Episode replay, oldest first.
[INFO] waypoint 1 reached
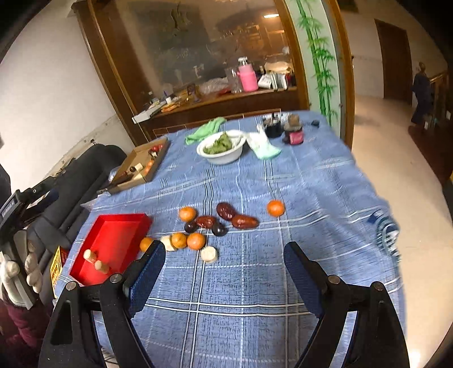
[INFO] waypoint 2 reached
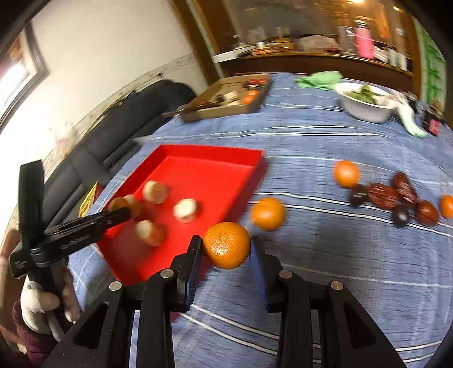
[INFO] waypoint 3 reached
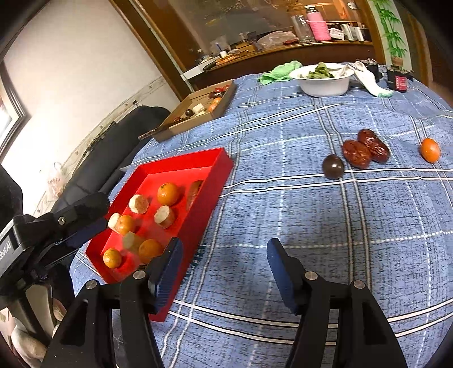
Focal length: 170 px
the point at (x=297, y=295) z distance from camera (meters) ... 0.063
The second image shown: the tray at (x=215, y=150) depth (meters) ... 0.268
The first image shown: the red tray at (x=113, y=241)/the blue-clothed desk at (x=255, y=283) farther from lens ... red tray
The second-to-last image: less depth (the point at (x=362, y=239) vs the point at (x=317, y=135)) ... point at (x=362, y=239)
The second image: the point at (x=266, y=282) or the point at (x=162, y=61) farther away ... point at (x=162, y=61)
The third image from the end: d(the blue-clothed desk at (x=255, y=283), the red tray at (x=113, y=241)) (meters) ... 0.392
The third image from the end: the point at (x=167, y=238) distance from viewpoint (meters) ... 0.323
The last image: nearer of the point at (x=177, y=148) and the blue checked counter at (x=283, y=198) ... blue checked counter at (x=283, y=198)
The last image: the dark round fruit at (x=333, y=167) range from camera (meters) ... 0.154
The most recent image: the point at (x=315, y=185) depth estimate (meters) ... 0.170
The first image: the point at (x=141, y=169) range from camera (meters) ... 0.638
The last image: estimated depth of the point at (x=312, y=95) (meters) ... 0.286
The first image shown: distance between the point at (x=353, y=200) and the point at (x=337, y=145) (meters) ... 0.193
